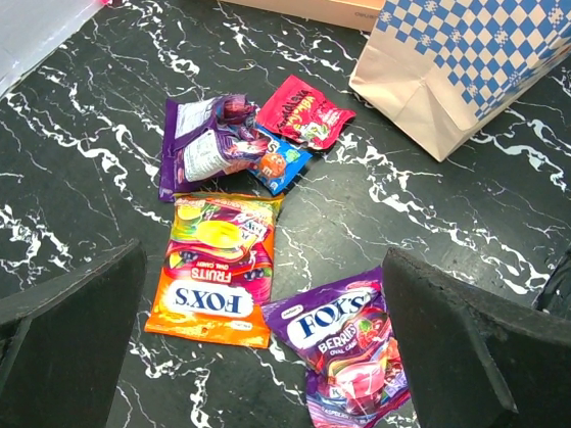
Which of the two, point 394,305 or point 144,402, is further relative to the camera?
point 144,402

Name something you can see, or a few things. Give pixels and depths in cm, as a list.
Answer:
- purple packet (202, 143): 43.1 cm

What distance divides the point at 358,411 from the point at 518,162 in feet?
1.134

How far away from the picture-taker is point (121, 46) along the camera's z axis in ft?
1.846

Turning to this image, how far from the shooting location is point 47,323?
0.271 ft

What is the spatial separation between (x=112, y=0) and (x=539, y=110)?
62.1 cm

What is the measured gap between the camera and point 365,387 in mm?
396

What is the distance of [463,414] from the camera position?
89 mm

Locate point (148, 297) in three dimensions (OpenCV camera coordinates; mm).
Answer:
(-159, 97, 459)

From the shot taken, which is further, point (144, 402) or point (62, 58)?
point (62, 58)

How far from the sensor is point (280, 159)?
1.573 feet

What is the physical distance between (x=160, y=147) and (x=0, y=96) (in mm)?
259

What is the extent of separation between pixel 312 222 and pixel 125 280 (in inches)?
14.25

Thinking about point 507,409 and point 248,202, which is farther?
point 248,202

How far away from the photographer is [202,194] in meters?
0.469

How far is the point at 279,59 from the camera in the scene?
547 mm

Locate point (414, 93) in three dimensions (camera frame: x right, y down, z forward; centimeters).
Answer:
(14.4, -13.6, 45.3)

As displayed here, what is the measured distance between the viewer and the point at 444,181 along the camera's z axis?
0.490 meters
